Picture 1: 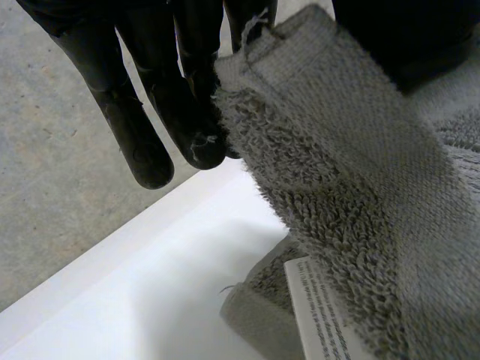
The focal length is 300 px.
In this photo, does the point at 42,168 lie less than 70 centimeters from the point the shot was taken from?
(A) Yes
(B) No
(A)
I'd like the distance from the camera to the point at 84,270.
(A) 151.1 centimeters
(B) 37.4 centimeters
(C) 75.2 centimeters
(B)
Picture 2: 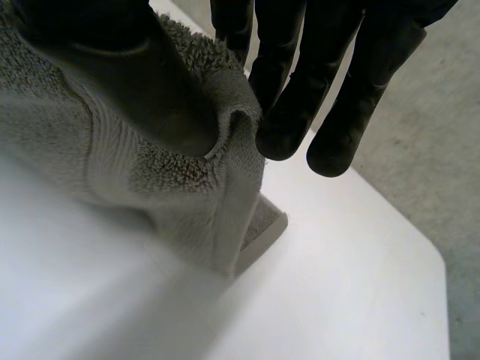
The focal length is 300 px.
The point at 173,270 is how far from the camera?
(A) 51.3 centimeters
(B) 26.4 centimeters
(B)
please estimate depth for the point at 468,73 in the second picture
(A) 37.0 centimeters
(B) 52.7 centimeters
(B)
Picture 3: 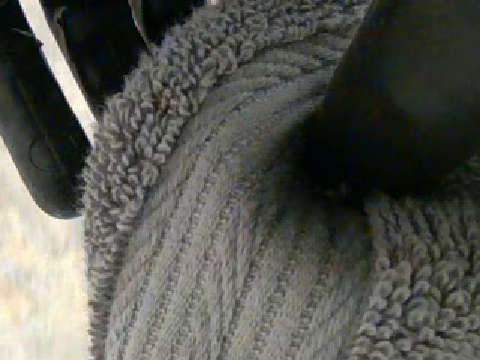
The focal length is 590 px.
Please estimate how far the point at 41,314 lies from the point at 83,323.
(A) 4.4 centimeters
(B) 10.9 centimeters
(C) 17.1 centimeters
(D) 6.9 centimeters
(A)
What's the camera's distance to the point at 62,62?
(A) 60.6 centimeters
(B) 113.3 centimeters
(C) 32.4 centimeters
(A)
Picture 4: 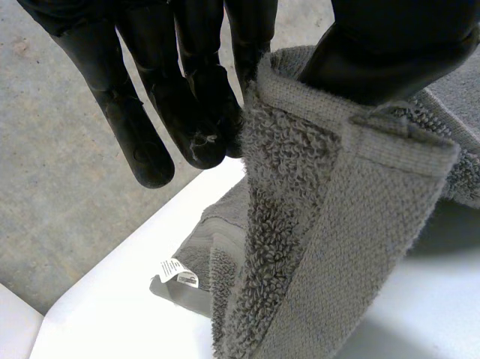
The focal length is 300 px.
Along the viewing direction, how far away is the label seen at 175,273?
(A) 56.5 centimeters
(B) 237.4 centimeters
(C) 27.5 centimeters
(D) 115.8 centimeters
(C)
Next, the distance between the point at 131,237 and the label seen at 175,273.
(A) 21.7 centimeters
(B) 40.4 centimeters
(B)
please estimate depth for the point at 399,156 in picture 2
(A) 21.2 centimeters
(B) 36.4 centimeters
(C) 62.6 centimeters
(C)
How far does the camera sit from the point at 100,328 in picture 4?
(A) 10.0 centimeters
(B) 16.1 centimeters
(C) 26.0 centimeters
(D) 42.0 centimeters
(D)
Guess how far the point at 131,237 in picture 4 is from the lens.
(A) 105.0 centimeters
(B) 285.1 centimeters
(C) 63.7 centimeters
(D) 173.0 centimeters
(C)
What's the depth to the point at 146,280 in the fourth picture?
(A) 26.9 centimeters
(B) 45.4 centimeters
(B)
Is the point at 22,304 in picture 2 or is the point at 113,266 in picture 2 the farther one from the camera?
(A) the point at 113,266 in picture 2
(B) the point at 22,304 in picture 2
(A)
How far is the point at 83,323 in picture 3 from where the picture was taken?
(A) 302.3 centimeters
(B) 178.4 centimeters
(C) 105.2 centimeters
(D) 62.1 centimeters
(D)
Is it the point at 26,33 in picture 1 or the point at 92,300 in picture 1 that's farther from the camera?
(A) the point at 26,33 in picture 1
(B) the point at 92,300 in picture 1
(A)
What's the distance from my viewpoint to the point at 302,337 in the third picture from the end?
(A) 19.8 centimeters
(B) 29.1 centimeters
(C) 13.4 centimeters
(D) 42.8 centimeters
(B)
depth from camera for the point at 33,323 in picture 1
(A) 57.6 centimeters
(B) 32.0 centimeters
(B)
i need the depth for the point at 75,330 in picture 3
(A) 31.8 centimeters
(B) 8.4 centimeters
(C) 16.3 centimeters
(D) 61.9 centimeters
(D)
